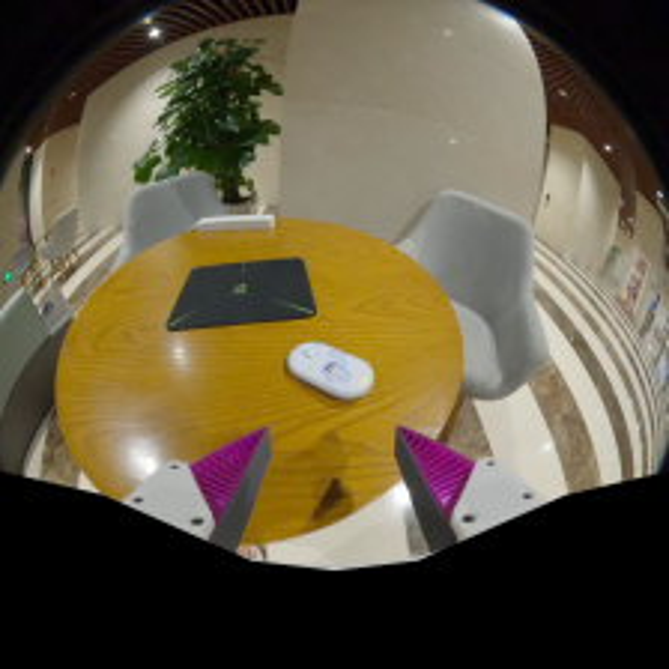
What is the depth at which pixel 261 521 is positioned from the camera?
0.189 meters

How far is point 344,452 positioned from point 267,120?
1.960 m

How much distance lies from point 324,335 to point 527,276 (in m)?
1.000

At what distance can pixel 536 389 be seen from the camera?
1419 millimetres

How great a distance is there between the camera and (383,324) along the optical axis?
40.5cm

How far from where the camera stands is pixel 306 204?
107.7 cm

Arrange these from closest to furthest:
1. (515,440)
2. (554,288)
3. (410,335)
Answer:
(410,335) < (515,440) < (554,288)

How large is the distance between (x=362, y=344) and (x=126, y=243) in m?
1.264

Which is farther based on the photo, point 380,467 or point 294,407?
point 294,407

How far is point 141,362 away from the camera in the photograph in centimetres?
30.5

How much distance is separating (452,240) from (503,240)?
0.238 metres

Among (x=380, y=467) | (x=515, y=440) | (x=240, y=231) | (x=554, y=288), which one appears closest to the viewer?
(x=380, y=467)

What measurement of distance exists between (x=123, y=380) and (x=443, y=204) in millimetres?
1230

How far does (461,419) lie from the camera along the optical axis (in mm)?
1267

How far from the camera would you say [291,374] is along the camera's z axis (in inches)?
12.66

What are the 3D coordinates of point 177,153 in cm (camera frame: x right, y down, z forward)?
(-93.0, -106.3, 103.4)

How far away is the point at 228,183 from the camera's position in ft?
5.373

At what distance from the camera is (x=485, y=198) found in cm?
108.0

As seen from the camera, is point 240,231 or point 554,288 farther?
point 554,288

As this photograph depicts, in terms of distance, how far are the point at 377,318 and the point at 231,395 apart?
0.251 metres

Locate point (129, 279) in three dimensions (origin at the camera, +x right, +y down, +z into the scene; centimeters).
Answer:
(-49.1, -13.0, 46.9)

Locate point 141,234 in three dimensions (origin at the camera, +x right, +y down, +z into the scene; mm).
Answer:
(-952, -489, 949)

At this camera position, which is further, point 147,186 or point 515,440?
point 515,440
